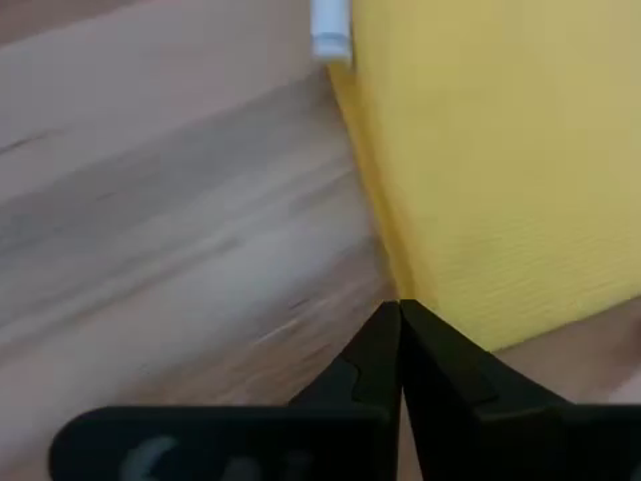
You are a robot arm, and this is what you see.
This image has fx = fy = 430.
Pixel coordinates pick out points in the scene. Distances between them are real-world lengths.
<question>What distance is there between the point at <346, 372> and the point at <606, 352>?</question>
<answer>In the real scene, the point at <346, 372> and the point at <606, 352> are separated by 95 millimeters, point to point.</answer>
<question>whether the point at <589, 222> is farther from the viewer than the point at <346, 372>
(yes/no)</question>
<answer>yes</answer>
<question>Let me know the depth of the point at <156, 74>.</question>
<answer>Seen from the camera, the point at <156, 74> lies at a depth of 130 millimeters.</answer>
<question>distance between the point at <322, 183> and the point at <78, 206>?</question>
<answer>Between the point at <322, 183> and the point at <78, 206>, the distance is 66 millimeters.</answer>
